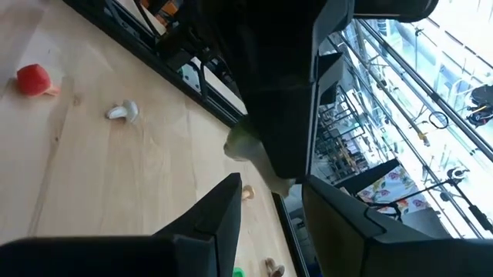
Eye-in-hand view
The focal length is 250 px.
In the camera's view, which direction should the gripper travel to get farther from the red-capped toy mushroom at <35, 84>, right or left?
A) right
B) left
A

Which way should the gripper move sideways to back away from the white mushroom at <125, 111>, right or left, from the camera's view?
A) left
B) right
B

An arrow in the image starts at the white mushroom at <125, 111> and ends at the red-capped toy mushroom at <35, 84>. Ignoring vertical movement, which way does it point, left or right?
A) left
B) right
A

